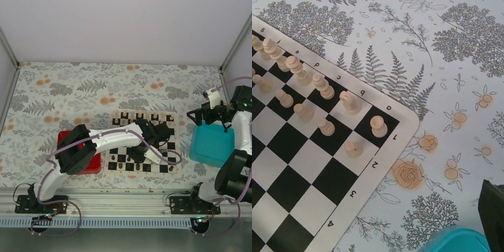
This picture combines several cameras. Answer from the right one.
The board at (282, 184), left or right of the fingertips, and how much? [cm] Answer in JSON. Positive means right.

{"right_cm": -9.4}

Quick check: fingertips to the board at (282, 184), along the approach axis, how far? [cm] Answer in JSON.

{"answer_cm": 14.6}

